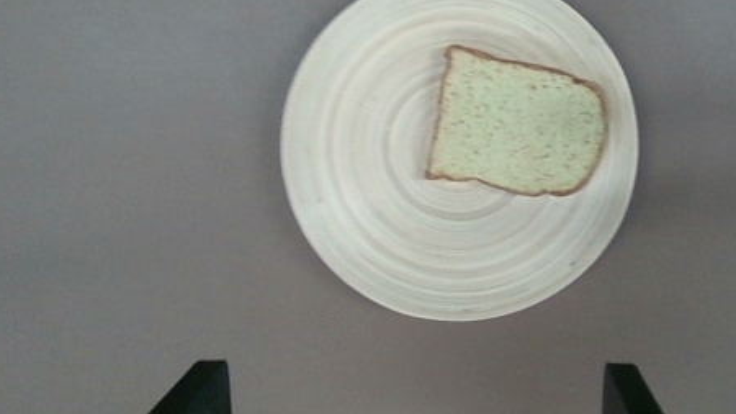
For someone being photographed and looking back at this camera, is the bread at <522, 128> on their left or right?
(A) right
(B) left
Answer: B
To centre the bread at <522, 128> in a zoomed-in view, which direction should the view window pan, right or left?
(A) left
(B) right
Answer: B
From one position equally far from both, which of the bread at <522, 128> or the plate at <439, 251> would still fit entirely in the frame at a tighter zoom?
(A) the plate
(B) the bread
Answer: B
